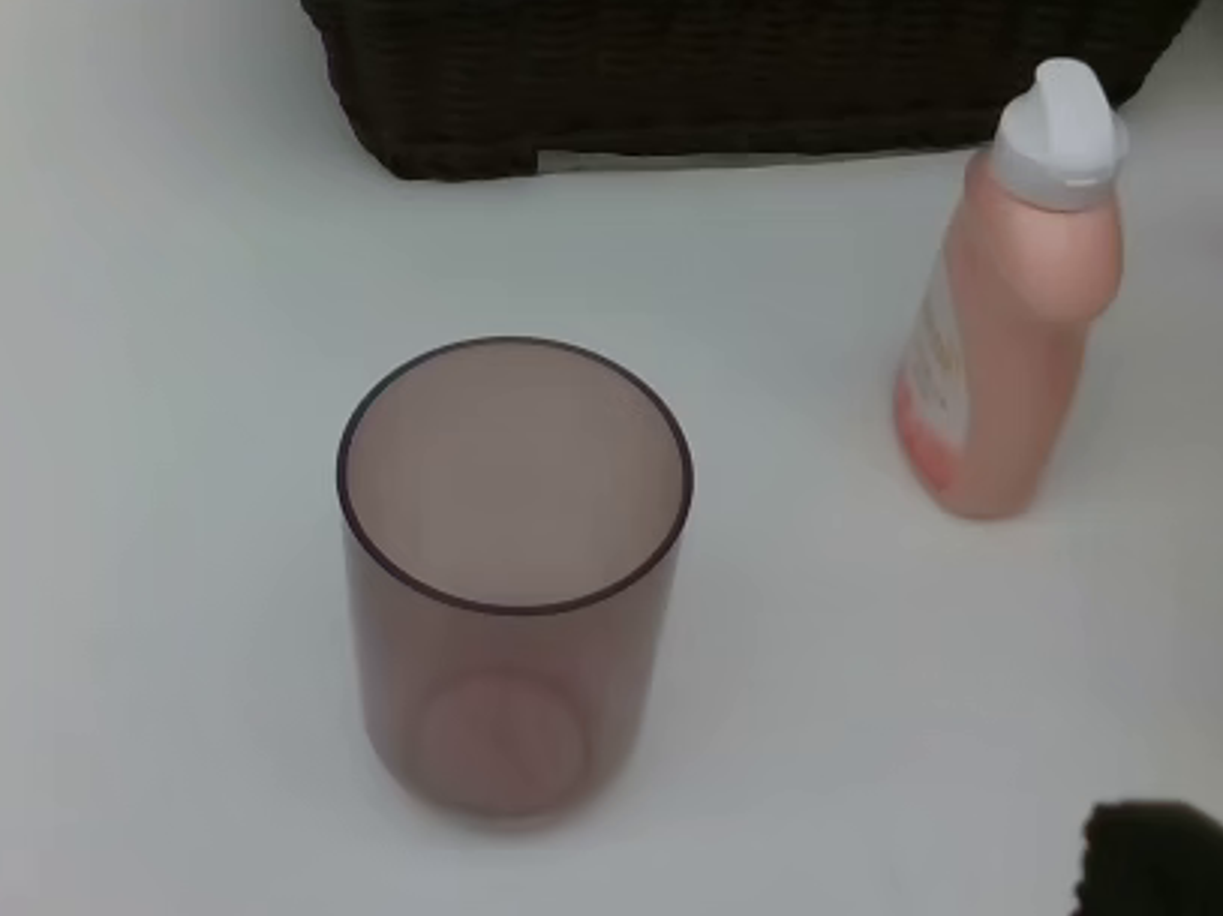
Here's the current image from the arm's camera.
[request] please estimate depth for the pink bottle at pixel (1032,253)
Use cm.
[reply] Close to 41.3 cm.
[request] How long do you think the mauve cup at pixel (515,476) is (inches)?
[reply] It's 4.1 in long.
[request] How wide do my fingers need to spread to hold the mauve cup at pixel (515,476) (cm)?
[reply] I'd estimate 6.4 cm.
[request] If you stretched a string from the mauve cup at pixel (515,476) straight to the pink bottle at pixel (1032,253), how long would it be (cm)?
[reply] I'd say 12.7 cm.
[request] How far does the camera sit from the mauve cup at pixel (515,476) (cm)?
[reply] It's roughly 40.0 cm from the lens.
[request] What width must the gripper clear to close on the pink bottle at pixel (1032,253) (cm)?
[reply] 4.1 cm or so.
